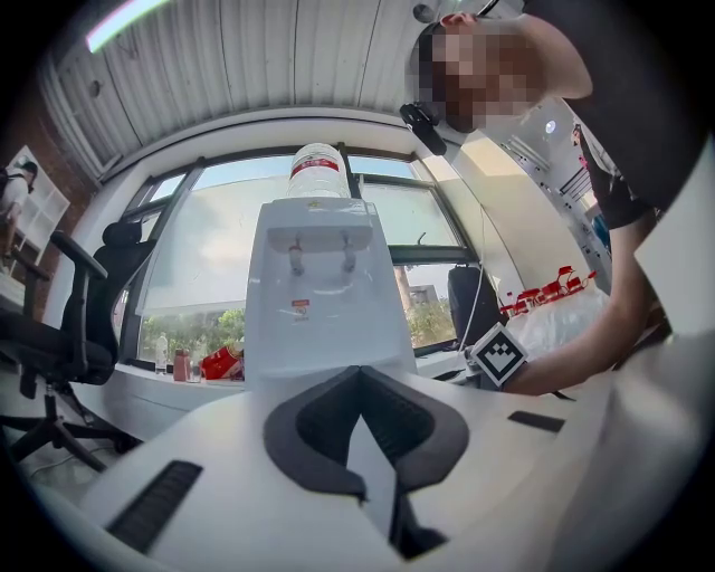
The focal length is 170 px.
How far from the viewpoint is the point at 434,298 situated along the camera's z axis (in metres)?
1.11

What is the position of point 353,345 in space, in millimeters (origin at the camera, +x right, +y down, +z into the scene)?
(-6, 110, 294)

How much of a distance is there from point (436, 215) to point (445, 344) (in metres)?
1.10

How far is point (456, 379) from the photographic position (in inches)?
8.99

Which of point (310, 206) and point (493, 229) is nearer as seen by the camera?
point (310, 206)

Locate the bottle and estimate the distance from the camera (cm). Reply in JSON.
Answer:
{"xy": [315, 172], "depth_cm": 50.2}

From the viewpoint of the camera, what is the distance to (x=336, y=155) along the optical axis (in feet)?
1.97

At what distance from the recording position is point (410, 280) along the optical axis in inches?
44.60

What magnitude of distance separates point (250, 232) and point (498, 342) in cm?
135.7

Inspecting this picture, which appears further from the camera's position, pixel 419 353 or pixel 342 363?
pixel 419 353

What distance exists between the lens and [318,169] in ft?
1.67

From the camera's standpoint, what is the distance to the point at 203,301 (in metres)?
0.82

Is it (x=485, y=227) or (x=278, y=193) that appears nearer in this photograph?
(x=485, y=227)

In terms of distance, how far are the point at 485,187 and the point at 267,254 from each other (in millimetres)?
1484

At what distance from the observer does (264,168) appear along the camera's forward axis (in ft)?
4.48

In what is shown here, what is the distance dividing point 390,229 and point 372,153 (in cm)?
123.8

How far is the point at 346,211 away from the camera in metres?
0.39

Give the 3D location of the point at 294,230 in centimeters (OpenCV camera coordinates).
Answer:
(-13.6, -11.9, 34.5)
